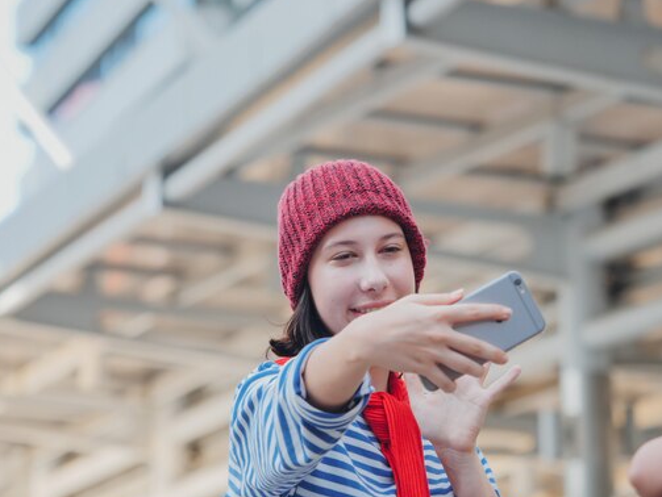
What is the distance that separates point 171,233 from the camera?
19690mm

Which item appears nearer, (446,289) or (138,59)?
(446,289)

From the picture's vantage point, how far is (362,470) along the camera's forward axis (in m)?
2.97

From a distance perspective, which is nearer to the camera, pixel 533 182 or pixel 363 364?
pixel 363 364

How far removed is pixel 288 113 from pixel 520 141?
3612 millimetres

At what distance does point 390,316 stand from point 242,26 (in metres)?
10.9

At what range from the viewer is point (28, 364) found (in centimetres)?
2798

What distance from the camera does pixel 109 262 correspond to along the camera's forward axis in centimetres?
2034

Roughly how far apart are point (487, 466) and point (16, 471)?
30970 mm

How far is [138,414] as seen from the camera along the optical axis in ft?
92.2

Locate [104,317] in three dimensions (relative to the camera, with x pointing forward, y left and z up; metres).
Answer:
(21.00, 2.08, -0.64)

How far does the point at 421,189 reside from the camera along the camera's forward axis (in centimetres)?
1809

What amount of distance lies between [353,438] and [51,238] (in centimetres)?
1462

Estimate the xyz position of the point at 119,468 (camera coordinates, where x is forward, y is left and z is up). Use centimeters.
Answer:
(3105, 289, -300)

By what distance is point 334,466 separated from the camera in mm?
2920

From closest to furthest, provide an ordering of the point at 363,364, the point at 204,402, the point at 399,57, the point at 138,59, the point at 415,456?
the point at 363,364, the point at 415,456, the point at 399,57, the point at 204,402, the point at 138,59

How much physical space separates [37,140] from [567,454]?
5.01 m

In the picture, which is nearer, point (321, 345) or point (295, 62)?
point (321, 345)

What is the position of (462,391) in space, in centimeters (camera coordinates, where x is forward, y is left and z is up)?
(302, -17, -19)

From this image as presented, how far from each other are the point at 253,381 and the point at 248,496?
15 cm

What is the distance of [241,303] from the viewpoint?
23.5 metres

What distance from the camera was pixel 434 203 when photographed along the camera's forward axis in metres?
17.3

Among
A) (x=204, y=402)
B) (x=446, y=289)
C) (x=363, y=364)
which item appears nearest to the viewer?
(x=363, y=364)
